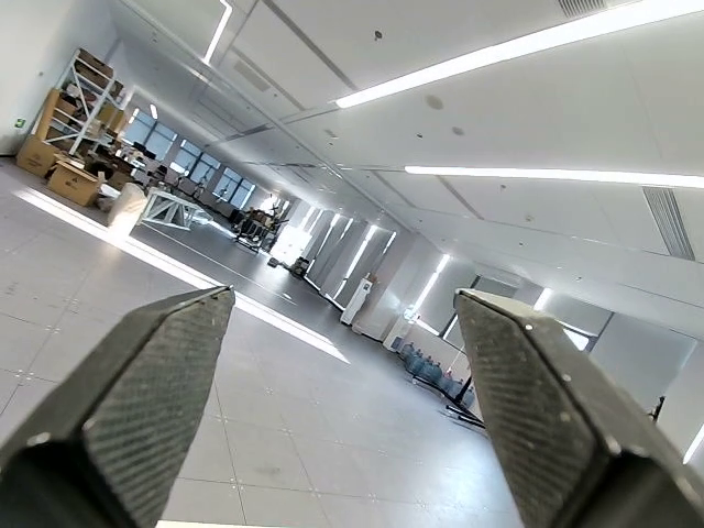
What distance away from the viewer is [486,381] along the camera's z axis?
0.08 m

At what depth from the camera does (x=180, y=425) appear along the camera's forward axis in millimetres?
74

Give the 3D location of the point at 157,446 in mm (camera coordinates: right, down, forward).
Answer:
(-37, 32, 65)

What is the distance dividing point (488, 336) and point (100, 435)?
7.5cm

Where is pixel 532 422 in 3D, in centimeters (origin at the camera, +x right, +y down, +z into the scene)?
(3.3, 2.6, 6.0)

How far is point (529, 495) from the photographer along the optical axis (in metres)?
0.06

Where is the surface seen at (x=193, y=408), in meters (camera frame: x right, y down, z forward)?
(-0.038, 0.030, 0.080)

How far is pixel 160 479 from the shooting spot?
0.07 m

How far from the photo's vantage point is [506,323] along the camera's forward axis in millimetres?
69

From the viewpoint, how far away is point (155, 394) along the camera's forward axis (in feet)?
0.21

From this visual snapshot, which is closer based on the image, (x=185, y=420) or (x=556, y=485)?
(x=556, y=485)

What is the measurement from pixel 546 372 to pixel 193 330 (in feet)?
0.24

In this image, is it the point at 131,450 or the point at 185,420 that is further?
the point at 185,420

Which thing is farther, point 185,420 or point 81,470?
point 185,420

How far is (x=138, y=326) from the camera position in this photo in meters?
0.07

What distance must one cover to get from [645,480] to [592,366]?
19mm

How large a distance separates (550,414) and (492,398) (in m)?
0.02

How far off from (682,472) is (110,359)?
0.281ft

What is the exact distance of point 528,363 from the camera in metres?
0.06

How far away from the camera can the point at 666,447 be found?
45mm

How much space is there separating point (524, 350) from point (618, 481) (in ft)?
0.08
